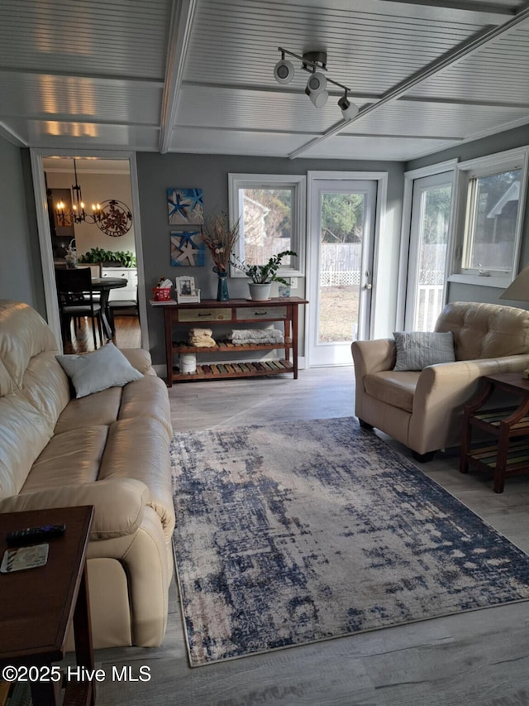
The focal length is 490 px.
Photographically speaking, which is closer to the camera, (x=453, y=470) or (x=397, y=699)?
(x=397, y=699)

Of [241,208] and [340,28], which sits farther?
[241,208]

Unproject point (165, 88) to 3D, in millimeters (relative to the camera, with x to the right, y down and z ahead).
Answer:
(-550, -1468, 2744)

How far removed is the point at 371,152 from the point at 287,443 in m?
3.13

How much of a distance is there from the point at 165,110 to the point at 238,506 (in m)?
2.50

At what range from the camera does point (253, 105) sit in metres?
3.15

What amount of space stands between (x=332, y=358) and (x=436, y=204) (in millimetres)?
1975

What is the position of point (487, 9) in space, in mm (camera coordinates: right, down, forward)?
(867, -1336, 1919)

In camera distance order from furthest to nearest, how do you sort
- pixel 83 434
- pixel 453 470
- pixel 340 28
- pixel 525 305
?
1. pixel 525 305
2. pixel 453 470
3. pixel 83 434
4. pixel 340 28

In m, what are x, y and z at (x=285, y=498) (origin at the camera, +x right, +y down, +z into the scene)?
(0.12, 0.80, 2.71)

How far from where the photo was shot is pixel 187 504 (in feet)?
8.77

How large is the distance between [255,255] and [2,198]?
2.46 metres

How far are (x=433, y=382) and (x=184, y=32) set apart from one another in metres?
2.24

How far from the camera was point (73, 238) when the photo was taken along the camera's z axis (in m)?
9.34

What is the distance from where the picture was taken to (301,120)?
3.57m

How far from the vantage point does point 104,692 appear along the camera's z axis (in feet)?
5.14

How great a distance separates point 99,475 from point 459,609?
5.02ft

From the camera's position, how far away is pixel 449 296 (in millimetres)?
4793

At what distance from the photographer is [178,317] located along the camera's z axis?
488 cm

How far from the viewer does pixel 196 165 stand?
491 cm

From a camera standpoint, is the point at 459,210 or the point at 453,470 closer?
the point at 453,470

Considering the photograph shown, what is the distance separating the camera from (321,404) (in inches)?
172

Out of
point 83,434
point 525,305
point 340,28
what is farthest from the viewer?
point 525,305
